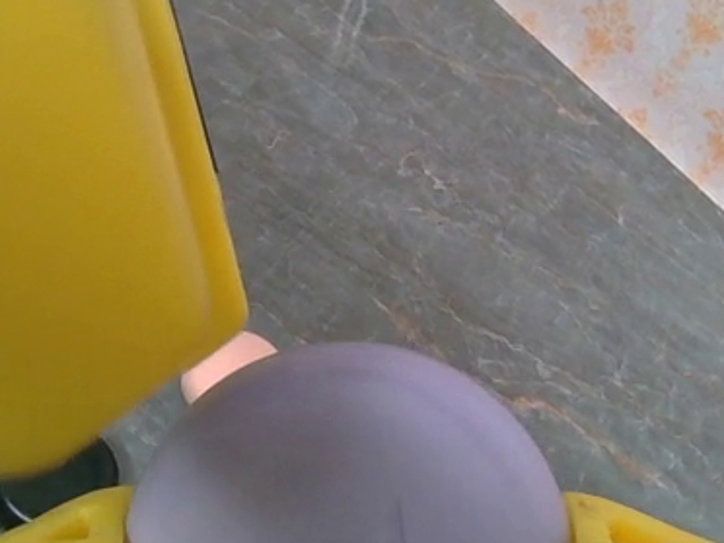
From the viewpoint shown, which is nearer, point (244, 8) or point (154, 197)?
point (154, 197)

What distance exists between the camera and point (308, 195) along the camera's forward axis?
0.46 meters

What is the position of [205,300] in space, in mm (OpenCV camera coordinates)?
(-13, 2, 62)

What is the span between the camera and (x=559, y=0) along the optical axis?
67.4cm

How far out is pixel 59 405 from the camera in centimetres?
5.9

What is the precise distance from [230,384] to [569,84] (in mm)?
610

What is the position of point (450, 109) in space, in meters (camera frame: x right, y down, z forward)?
(0.066, -0.120, 0.564)

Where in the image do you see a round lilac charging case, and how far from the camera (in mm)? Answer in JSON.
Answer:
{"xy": [349, 542], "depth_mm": 75}

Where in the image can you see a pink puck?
(226,362)

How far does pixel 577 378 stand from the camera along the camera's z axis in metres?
0.43

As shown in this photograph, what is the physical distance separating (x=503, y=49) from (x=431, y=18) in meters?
0.07

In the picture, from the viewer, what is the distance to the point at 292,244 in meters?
0.44

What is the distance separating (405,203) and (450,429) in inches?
16.23

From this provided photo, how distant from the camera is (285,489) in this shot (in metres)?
0.08

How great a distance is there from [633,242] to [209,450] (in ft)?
1.62

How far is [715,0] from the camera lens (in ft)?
1.86

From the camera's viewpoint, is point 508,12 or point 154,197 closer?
point 154,197

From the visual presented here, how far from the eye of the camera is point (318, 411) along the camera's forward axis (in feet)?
0.26

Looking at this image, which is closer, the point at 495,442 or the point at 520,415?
the point at 495,442
